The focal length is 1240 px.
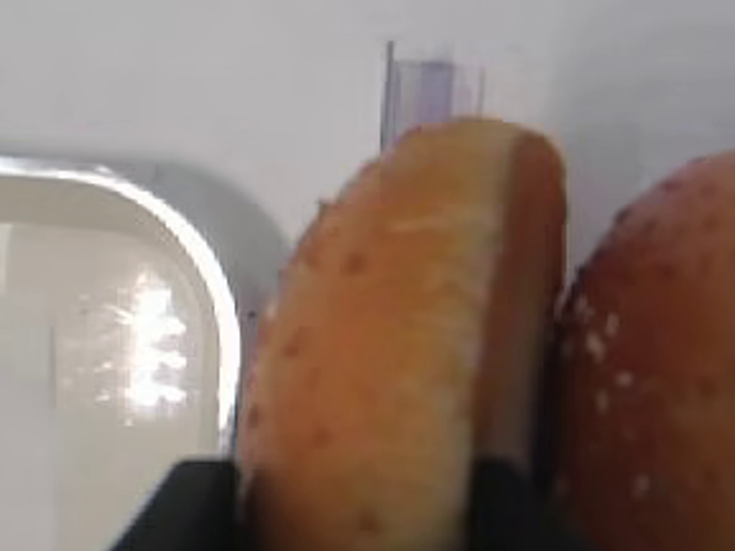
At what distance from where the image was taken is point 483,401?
11.9 centimetres

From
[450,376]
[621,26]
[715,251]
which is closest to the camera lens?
[450,376]

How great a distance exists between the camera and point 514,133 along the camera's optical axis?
139mm

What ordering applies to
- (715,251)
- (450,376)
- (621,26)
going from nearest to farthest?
(450,376) → (715,251) → (621,26)

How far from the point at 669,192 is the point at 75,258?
114mm

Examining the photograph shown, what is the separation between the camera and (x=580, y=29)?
0.215 m

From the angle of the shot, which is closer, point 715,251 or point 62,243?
point 715,251

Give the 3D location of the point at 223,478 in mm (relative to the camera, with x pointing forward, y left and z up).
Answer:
(113, 13, -19)

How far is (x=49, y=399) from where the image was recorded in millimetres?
224

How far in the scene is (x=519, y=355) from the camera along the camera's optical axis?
0.436 feet

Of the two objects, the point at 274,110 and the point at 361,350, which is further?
the point at 274,110

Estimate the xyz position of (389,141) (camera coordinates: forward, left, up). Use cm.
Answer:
(21.8, -0.4, 2.3)

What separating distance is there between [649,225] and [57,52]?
120 mm

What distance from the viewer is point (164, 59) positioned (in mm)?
221

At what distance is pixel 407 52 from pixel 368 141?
1.7 cm

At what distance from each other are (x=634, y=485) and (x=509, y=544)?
0.128 feet

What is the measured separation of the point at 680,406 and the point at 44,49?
13.9cm

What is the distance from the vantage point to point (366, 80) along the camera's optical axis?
0.715ft

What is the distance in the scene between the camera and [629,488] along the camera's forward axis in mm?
134

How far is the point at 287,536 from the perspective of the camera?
11.1 centimetres

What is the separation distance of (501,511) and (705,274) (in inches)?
1.80

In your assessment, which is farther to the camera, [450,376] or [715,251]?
[715,251]

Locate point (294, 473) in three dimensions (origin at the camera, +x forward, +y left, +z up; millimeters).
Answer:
(112, 7, -18)
